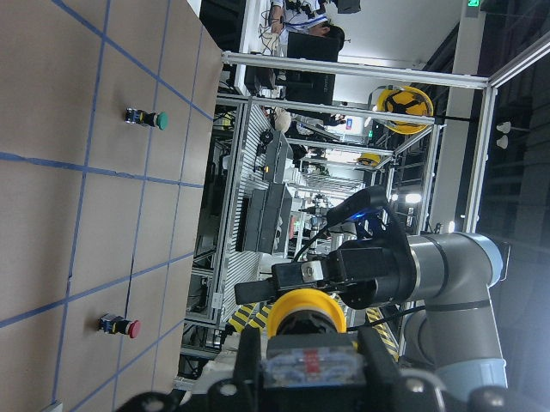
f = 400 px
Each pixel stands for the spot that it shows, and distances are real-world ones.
distance the spot at <494, 345> to the spot at <308, 326>: 37.8 centimetres.
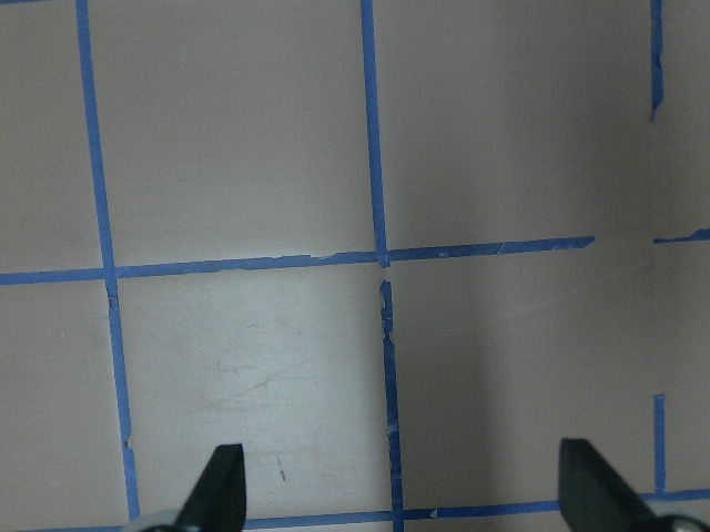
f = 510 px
distance the spot at <686, 354> to the spot at <336, 231>: 33.1 centimetres.
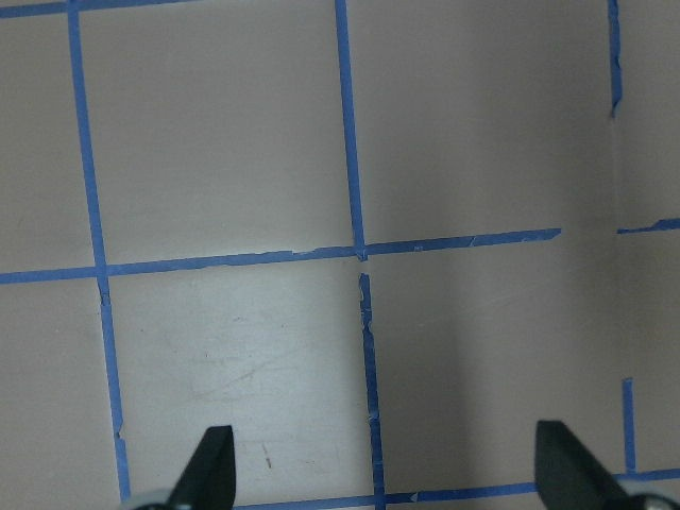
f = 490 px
distance the spot at <315, 90> to the spot at <469, 344>: 27.3 centimetres.
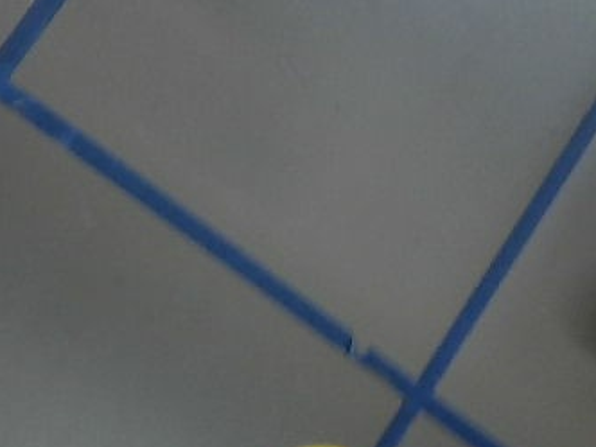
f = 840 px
distance the spot at <537, 182> to the spot at <401, 268>: 8.3 centimetres.
